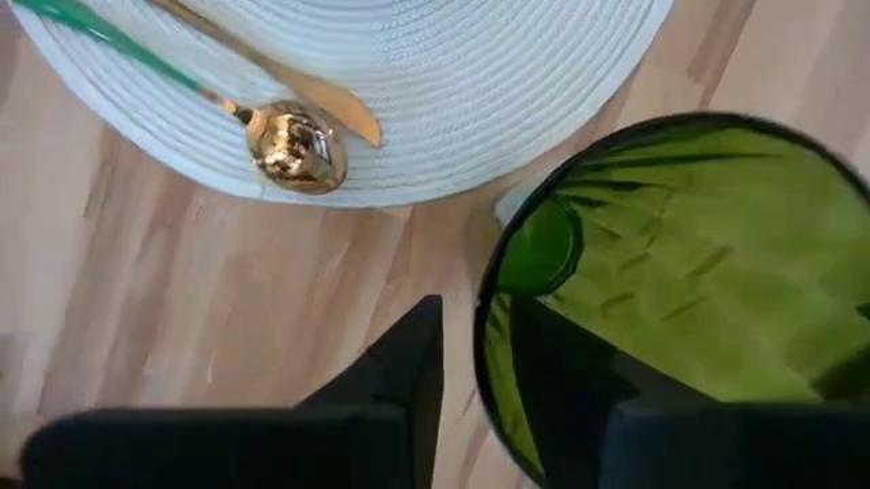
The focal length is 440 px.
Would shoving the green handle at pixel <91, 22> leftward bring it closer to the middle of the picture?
no

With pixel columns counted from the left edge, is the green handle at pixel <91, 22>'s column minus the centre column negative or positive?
negative

